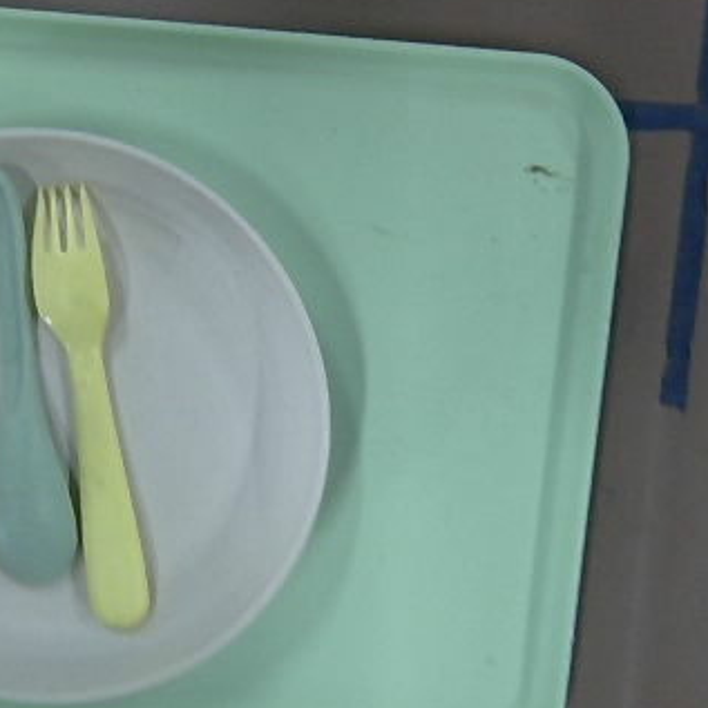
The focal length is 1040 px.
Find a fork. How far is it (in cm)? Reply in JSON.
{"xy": [70, 275], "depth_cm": 35.9}
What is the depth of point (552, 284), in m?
0.38
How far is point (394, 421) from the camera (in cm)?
38.4
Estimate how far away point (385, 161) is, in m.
0.37
